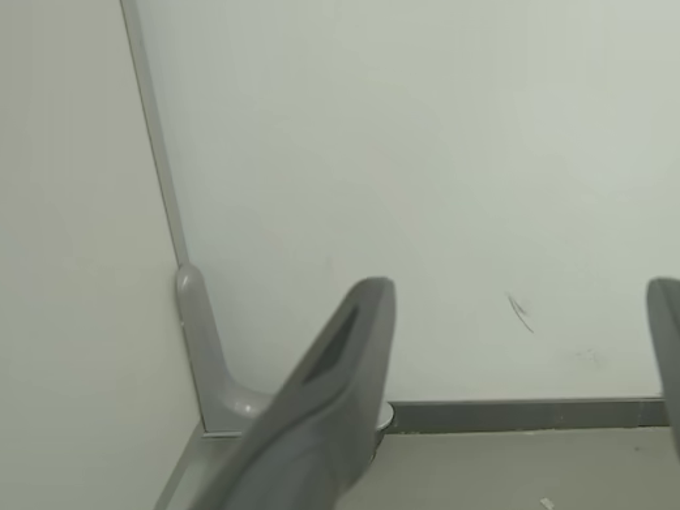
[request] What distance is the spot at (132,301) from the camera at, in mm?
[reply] about 603 mm
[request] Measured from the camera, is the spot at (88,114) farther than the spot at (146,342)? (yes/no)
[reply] no
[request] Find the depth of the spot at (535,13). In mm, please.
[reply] about 518 mm
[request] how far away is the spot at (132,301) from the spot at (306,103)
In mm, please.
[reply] about 219 mm
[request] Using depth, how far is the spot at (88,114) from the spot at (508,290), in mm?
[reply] about 401 mm
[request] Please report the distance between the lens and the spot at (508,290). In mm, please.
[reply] about 662 mm
